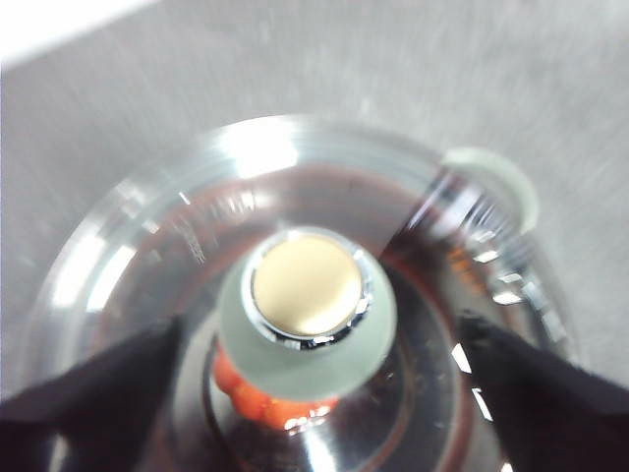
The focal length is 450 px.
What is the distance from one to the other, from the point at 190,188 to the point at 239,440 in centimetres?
15.4

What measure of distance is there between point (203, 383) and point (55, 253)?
0.21m

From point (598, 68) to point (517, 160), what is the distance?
17.7cm

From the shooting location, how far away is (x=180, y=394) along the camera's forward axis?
0.910 ft

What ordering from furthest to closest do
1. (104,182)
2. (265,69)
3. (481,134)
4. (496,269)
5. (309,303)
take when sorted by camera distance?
(265,69), (481,134), (104,182), (496,269), (309,303)

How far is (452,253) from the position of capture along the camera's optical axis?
26.3 cm

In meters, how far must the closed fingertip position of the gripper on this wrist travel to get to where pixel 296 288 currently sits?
0.04

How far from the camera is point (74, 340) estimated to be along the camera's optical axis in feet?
0.72

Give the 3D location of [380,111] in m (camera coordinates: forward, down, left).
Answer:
(0.473, -0.132, -0.063)

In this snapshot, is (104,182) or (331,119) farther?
(331,119)

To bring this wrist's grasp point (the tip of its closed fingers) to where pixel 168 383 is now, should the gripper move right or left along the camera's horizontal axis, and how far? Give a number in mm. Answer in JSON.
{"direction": "left", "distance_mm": 41}

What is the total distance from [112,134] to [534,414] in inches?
17.98

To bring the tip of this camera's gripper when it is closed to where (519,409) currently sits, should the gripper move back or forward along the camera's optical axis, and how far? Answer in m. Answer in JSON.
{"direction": "back", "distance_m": 0.032}

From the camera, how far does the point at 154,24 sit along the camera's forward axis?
20.56 inches

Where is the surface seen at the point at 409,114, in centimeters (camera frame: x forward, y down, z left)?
(47.2, -12.9, -9.2)

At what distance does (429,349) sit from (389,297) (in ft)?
0.42

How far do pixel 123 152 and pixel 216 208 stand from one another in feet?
0.74

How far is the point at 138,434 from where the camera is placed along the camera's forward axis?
10.4 cm

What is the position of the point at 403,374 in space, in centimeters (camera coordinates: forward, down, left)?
(29.4, 9.1, -5.4)

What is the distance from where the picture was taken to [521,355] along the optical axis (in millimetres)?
101

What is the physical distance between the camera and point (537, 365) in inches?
3.76

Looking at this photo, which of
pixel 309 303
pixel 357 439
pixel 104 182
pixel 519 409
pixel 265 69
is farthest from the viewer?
pixel 265 69

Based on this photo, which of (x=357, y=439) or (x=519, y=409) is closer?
(x=519, y=409)

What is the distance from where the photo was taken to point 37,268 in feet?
1.26

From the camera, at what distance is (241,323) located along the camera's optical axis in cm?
18.0

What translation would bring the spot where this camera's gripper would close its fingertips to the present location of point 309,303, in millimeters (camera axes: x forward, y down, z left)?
(35, -2, 5)
